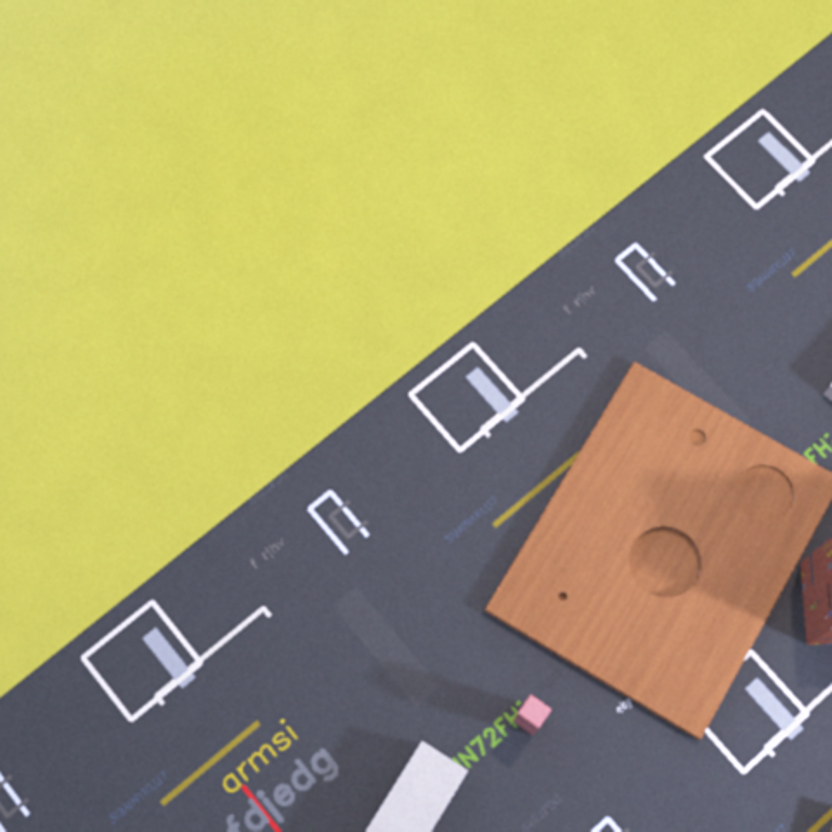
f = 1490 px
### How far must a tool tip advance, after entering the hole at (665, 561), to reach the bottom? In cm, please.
0.7

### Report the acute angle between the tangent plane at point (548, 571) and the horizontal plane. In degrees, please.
0

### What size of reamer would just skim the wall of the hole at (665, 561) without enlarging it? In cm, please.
4.7

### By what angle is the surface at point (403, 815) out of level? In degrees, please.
0

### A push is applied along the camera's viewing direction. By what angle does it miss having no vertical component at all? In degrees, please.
73

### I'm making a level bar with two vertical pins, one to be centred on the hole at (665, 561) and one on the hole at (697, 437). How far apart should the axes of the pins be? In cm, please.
8.7

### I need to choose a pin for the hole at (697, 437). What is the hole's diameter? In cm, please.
1.2

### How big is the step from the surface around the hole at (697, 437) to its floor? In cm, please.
0.3

